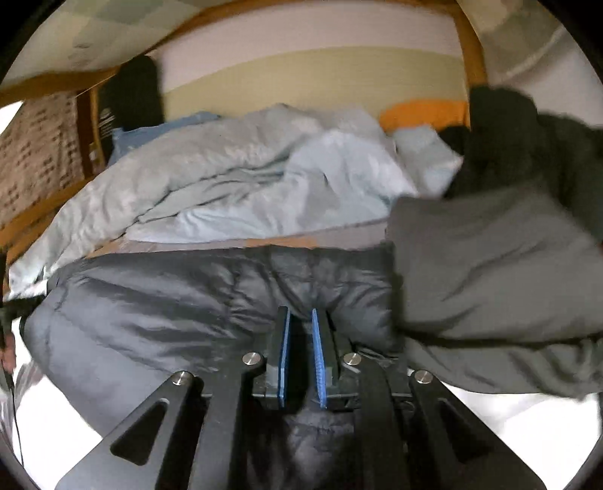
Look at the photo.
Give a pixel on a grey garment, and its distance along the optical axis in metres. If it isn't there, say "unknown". 489,264, 0.128 metres
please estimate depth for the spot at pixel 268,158 roughly 0.573 metres
